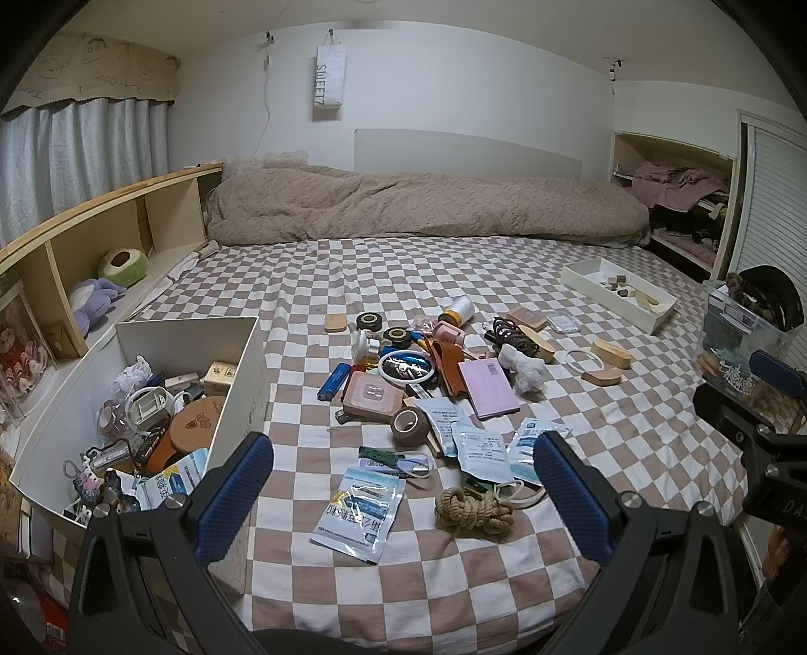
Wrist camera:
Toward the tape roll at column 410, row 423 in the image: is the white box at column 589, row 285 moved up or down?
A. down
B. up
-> A. down
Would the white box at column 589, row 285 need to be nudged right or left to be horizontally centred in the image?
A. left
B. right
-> A. left
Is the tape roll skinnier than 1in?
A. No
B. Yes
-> A. No
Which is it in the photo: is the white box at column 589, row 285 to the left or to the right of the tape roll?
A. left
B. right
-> B. right
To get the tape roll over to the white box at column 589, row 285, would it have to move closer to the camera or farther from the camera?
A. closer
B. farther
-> B. farther
